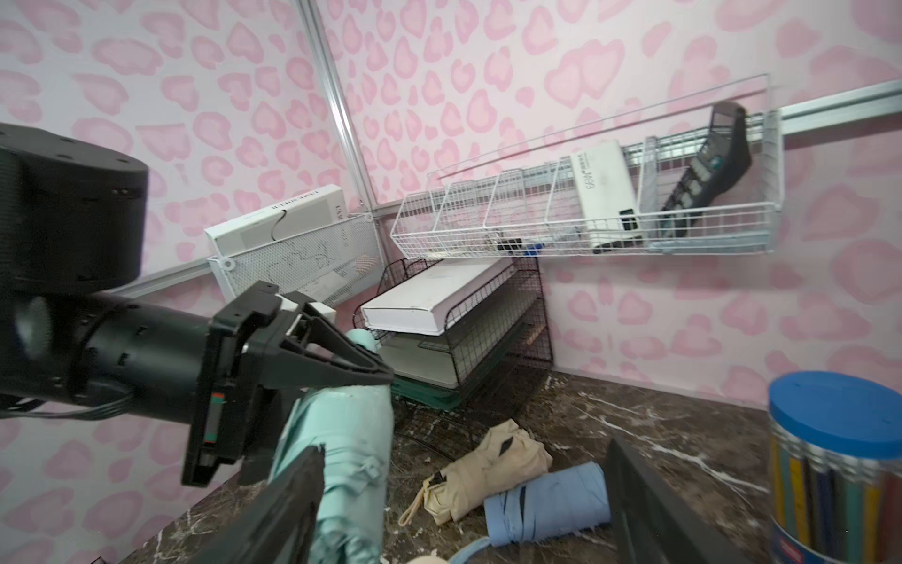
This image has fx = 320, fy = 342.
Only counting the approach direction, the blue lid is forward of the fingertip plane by 10 cm.
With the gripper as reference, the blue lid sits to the right.
